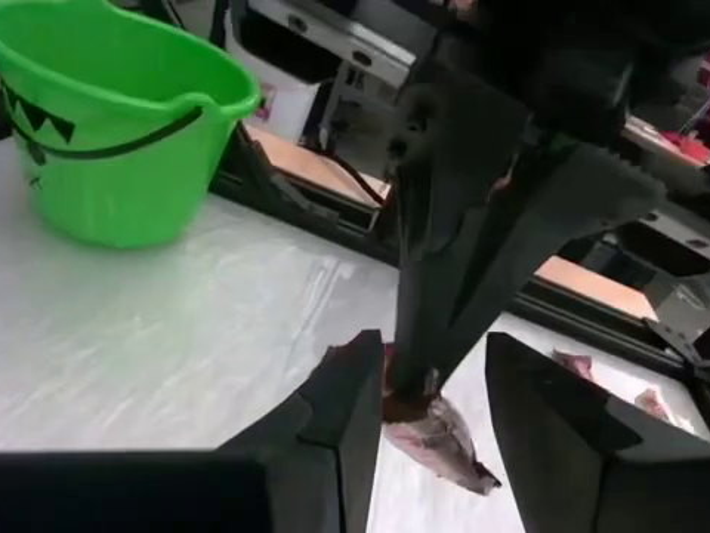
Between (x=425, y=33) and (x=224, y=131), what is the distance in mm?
226

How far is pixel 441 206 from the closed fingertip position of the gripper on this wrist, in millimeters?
38

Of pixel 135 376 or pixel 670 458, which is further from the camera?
pixel 135 376

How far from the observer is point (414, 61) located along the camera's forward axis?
5.28 inches

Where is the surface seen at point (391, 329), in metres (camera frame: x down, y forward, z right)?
(0.053, 0.409, 0.032)

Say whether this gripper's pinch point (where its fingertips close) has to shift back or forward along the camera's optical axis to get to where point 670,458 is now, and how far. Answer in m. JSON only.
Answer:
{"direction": "back", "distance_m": 0.056}

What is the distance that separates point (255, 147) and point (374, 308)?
184 mm

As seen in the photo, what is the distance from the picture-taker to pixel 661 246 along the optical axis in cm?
16.3

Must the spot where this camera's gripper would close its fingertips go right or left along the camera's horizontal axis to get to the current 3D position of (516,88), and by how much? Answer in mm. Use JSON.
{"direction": "right", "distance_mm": 24}

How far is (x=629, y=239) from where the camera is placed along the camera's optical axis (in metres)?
0.17

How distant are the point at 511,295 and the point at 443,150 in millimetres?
42

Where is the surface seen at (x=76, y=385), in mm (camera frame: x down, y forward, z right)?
(67, 278, -155)

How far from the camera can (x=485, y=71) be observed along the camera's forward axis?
122mm

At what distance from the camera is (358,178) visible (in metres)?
0.58

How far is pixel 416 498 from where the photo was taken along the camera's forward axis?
0.29 m

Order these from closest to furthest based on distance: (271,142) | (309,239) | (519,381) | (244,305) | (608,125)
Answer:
(519,381) < (608,125) < (244,305) < (309,239) < (271,142)

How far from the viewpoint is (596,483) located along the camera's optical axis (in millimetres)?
58

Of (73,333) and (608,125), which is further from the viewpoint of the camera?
(73,333)

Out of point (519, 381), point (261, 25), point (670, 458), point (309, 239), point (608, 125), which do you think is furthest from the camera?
point (309, 239)

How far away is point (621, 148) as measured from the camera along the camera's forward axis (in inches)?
4.91

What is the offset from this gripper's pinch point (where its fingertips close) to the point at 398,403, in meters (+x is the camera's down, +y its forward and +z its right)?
(0.017, 0.017, -0.007)

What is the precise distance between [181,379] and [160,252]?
0.12 m

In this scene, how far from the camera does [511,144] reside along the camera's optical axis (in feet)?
0.38

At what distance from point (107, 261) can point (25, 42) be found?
0.15 metres

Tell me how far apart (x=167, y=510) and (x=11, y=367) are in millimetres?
295

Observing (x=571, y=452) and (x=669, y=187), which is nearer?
(x=571, y=452)

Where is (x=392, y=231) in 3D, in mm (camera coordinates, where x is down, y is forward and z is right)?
(-34, 470, 38)
